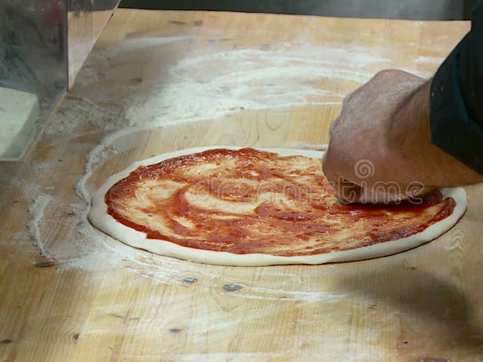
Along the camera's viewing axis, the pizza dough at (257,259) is 41.1 inches out.
